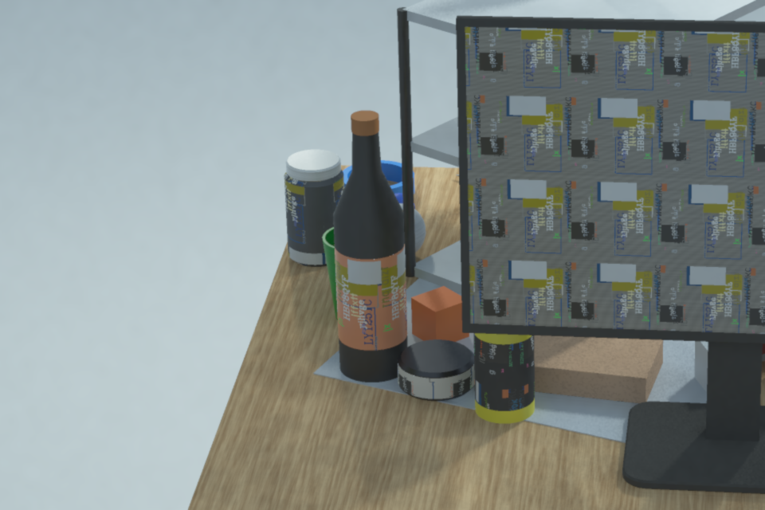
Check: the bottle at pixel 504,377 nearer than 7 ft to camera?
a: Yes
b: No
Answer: b
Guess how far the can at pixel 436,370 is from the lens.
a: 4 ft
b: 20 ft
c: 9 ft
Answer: c
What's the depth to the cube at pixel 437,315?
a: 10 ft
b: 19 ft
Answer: a
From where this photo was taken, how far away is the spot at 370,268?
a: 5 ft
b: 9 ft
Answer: b
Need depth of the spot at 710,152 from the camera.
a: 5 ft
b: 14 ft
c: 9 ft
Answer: c
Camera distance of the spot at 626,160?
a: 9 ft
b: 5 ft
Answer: a
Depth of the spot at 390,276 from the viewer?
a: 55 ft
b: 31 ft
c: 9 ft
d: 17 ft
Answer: c
